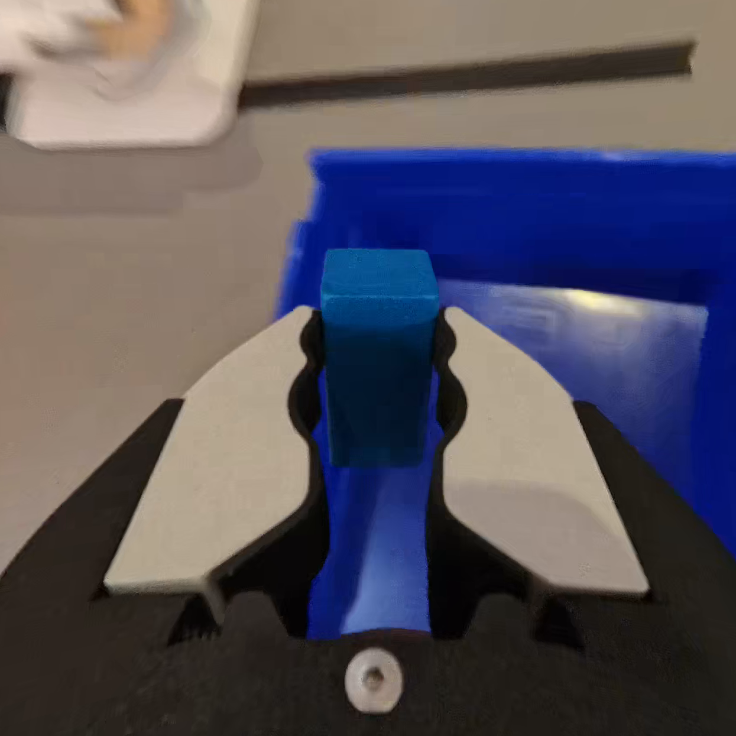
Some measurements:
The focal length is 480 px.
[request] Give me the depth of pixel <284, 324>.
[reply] 116 mm
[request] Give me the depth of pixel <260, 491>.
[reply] 76 mm
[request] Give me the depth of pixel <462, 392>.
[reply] 95 mm
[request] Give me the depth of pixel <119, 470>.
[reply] 80 mm
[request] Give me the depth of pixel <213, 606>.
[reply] 65 mm
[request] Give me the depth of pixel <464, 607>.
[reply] 255 mm
